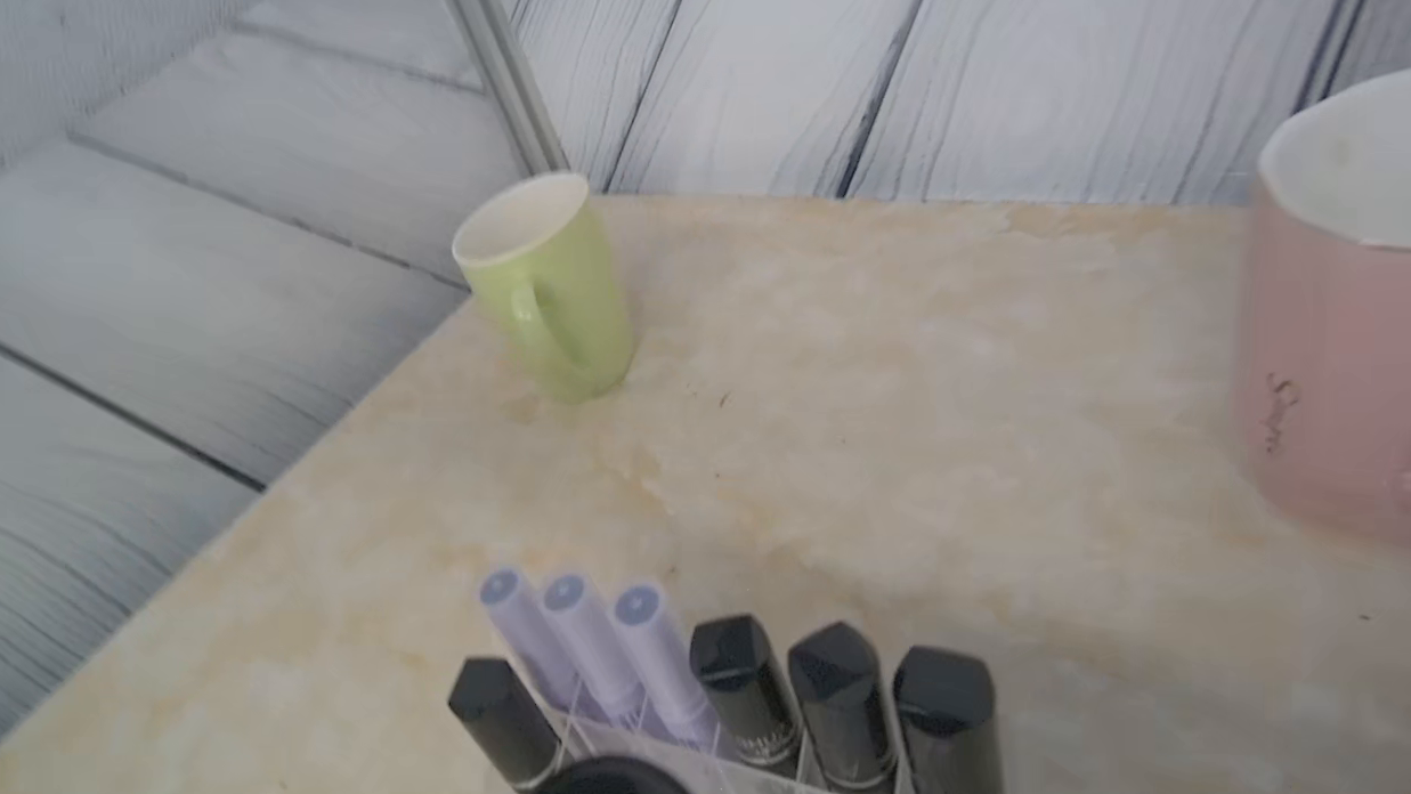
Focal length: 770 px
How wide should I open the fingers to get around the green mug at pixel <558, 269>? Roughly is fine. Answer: 3 inches
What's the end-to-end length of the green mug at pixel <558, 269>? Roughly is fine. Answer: 5 inches
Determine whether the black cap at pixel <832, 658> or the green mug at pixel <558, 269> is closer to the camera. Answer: the black cap
